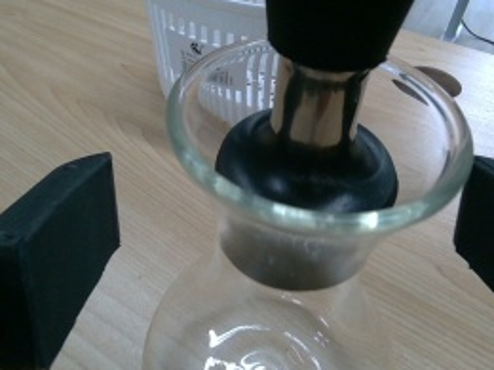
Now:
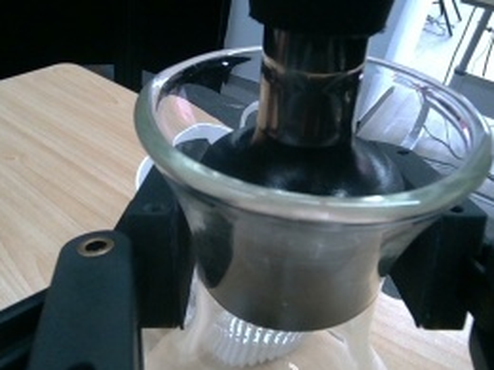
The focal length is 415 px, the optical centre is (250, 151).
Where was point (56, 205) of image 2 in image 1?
[64, 46]
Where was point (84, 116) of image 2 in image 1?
out of view
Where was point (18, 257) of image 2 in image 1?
[31, 87]
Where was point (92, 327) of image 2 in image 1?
on the gripper
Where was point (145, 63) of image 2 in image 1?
out of view
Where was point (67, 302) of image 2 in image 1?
on the gripper
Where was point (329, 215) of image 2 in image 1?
moved
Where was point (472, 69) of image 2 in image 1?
out of view
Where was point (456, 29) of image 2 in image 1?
out of view
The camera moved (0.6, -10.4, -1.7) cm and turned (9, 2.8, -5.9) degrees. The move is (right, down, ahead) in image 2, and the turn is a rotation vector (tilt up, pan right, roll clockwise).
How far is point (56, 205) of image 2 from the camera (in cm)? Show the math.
Match in image 1: (64, 46)
Lens distortion: small
Corrected for the turn = (64, 46) rotated by (-9, -2.8, 5.9) degrees = (54, 92)
Parallax in y = 92 - 205 = -113 px
Pixels from centre = 92 - 151 = -59 px
Depth = (focal length * move down - pixels from centre * move ahead) / parallax = (415 * (-10.4) - (-59) * (-1.7)) / (-113) = (-4316 - 100.3) / (-113) = -4416.3 / (-113) = 39.1 cm
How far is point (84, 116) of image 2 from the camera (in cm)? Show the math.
Match in image 1: out of view, so can't triangulate
Depth by eye ~ 51.7 cm
